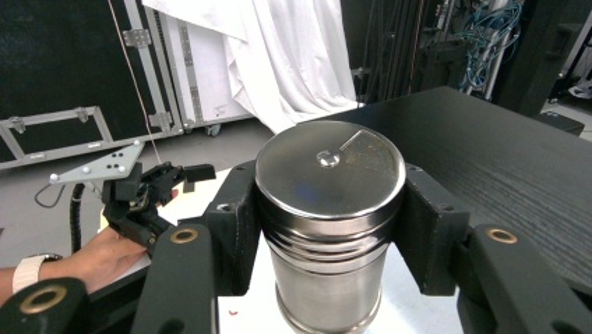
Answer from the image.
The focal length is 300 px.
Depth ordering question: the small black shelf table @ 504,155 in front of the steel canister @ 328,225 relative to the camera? no
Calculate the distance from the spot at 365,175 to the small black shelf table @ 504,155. roughly 0.21 m
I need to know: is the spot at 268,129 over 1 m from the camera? yes
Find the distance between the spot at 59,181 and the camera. It's roughly 0.30 m from the lens.
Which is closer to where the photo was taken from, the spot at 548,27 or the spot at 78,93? Pretty sure it's the spot at 78,93.
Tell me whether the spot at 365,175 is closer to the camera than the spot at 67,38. yes
